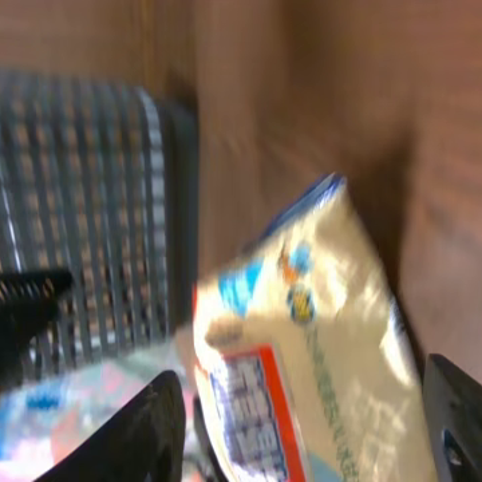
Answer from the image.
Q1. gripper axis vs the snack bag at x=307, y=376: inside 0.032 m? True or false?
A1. false

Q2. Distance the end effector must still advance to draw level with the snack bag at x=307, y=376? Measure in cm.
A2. about 8.5 cm

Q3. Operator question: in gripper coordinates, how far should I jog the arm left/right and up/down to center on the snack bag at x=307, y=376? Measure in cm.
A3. right: 0.8 cm, then down: 7.1 cm

